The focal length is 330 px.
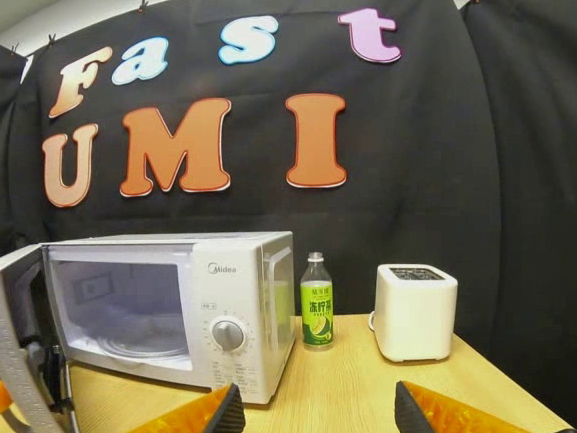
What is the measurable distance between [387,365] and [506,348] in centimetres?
53.1

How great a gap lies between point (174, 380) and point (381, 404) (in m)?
0.335

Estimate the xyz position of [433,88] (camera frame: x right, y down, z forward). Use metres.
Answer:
(0.428, -0.458, 0.821)

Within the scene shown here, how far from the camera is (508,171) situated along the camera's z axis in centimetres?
76.6

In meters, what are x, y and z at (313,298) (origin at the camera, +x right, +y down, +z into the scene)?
(0.049, 0.185, 0.612)

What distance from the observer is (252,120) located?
2.857 feet

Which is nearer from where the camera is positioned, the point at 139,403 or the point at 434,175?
the point at 139,403

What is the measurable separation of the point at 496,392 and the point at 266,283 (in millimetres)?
419

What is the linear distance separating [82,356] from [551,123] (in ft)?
4.189

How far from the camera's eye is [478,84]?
31.42 inches

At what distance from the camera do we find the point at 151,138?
88.6cm

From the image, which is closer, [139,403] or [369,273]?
[139,403]

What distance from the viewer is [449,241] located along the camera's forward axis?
2.668 feet

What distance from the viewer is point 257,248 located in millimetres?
389

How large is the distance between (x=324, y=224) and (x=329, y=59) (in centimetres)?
57.5

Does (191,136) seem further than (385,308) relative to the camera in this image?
Yes

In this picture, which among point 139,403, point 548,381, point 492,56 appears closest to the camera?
point 139,403

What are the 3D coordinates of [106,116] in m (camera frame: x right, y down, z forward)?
(-0.624, -0.400, 0.898)

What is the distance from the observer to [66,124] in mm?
906

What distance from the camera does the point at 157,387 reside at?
0.431 m

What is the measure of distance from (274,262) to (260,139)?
0.525 meters

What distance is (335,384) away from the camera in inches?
17.80

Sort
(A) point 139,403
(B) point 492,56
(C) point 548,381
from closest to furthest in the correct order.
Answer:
(A) point 139,403 → (C) point 548,381 → (B) point 492,56
